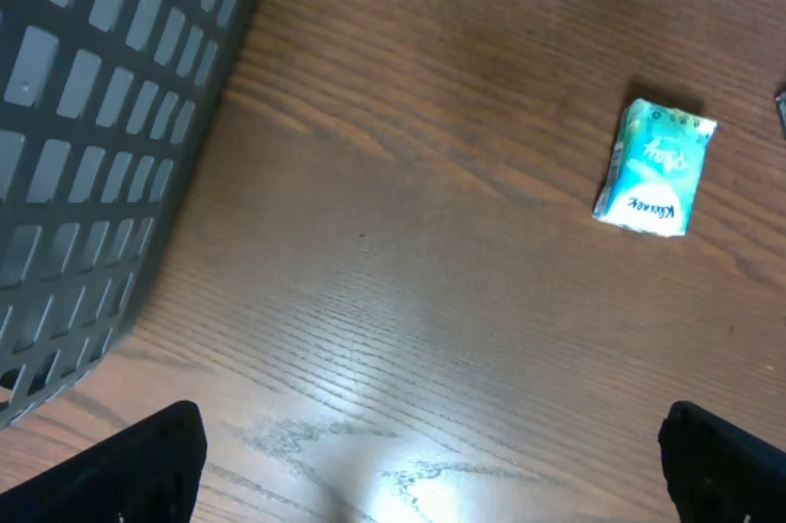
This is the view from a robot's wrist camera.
Q: Find the depth of the grey basket at (92, 75). Answer in inches.
A: 7.2
Q: How long is the teal-and-white packet at (659, 152), measured along its longest visible side? Answer in inches.
A: 3.0
Q: Determine whether the teal-and-white packet at (659, 152) is narrower than 0.9 inches. Reply YES or NO.
A: NO
Q: What distance separates the teal-and-white packet at (659, 152) from the camera? Answer in inches.
A: 11.1
